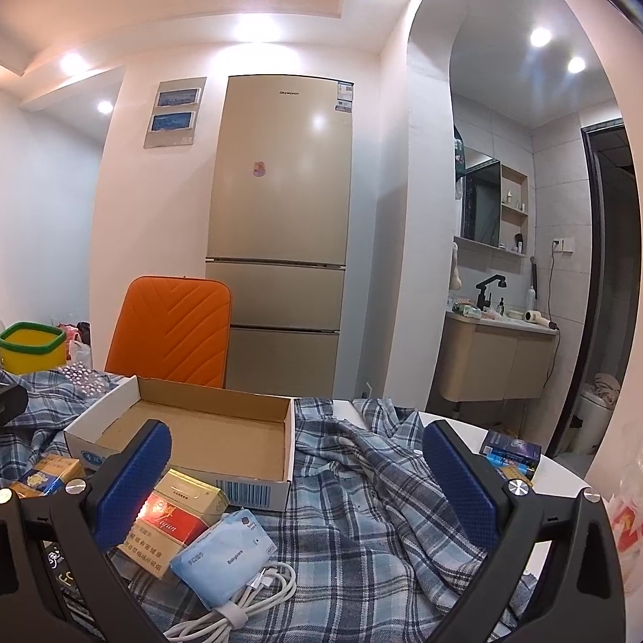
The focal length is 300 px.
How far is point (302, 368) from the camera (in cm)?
116.5
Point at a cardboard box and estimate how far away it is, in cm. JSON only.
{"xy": [183, 507], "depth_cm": 18.8}
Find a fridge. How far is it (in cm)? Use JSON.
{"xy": [279, 210], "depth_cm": 103.3}
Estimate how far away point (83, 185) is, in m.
2.450
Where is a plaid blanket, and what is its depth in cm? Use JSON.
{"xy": [372, 539], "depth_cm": 21.7}
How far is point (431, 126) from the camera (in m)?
1.028
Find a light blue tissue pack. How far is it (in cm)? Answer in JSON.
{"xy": [232, 552], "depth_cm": 16.3}
